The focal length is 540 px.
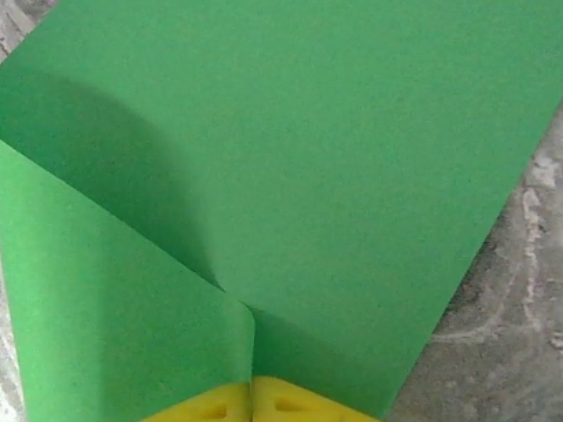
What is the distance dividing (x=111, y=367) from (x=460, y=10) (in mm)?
90

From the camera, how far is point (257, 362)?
9.6cm

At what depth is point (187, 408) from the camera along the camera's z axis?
0.079m

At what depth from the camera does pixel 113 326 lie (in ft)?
0.328

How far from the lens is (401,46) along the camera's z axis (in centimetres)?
9.6

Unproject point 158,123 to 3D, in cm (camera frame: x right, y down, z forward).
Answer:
(-2.5, -1.7, 10.5)

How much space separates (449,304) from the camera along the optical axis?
0.093 m

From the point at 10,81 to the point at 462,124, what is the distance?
0.307 ft

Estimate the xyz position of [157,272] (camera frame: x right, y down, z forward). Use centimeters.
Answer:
(-2.4, 1.2, 10.1)

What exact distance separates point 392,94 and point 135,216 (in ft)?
0.176

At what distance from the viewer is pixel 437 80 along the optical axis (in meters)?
0.094

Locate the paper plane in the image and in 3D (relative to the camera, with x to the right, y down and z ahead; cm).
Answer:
[326, 121], at (0.8, -1.6, 9.8)

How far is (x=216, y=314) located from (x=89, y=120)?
4.8 centimetres

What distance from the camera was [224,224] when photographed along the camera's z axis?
100 millimetres

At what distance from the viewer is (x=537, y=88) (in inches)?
3.62
